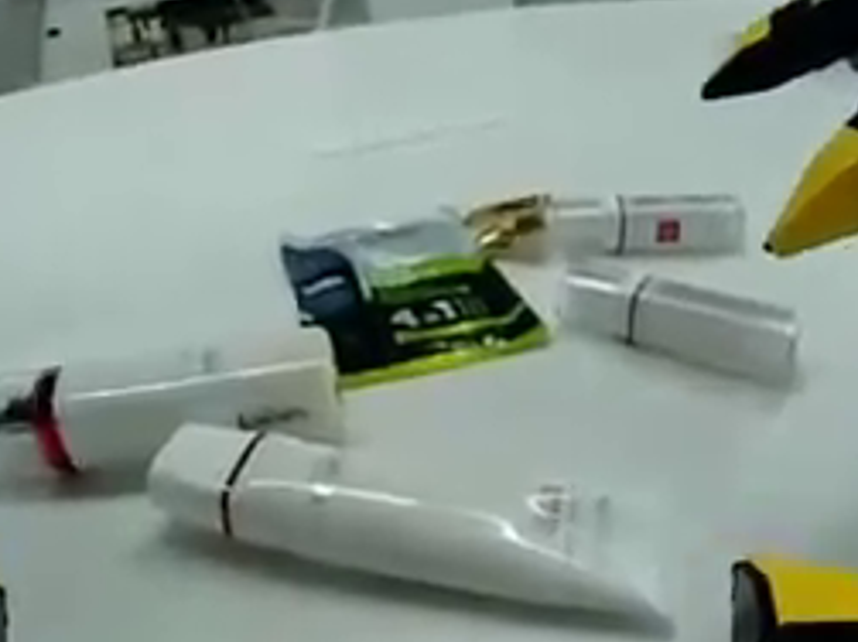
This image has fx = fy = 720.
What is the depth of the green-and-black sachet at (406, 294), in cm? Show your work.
Actual span ≈ 11.4 cm
Edges: (303, 317), (504, 274)
Span in the image = √((504 − 303)² + (317 − 274)²) = 206 px
Depth = focal length × actual span ÷ span in the image = 720 × 11.4 ÷ 206 = 39.8 cm
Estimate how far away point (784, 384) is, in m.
0.298
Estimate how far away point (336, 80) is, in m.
0.865
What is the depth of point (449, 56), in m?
0.948
